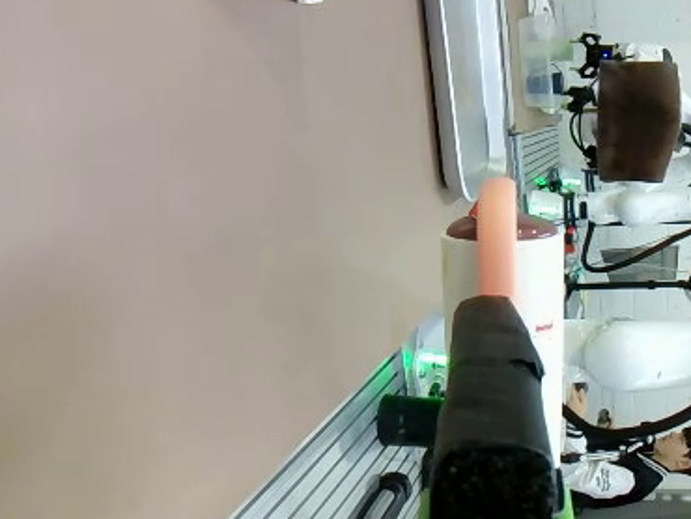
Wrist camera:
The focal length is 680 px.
Along the camera's viewing axis, pixel 238,503 is 0.426 metres out.
Along the camera's viewing axis, the bench at 66,316 is 0.308 metres out.
Along the camera's viewing axis, pixel 36,318 is 0.290 metres out.
Along the camera's viewing axis, pixel 527,53 is 2.272 metres out.
